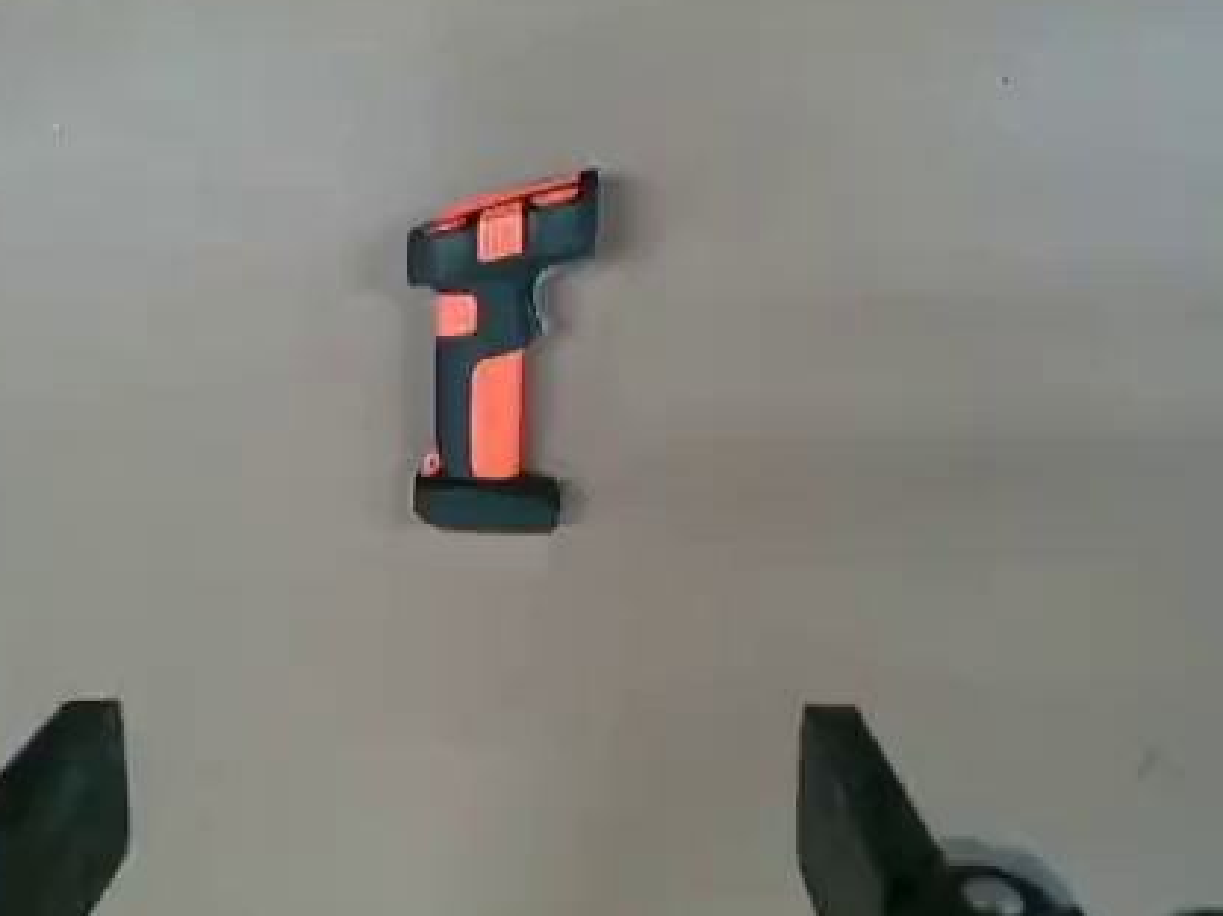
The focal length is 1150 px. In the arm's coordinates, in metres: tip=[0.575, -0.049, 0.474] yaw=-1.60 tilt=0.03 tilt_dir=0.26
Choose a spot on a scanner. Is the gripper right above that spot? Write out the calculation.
Scanner: pixel (493, 346)
Going straight down, the gripper lands at: (536, 358)
Offset right in the picture ≈ -0.020 m
Offset up in the picture ≈ 0.010 m
Picture right, in the arm's axes = (cos(yaw), sin(yaw)) = (cos(-1.60), sin(-1.60)) = (-0.029, -1.000)
Picture up, in the arm's axes = (-sin(yaw), cos(yaw)) = (1.000, -0.029)
Move = offset right · picture right + offset up · picture up = -0.020 · (-0.029, -1.000) + 0.010 · (1.000, -0.029) = (0.011, 0.020) m
Target = tip + move = (0.575, -0.049) + (0.011, 0.020) = (0.586, -0.029) m
Length of the move = √(0.011² + 0.020²) = 0.023 m
Lined up (within 0.02 m)? 0.023 ≥ 0.02, so no
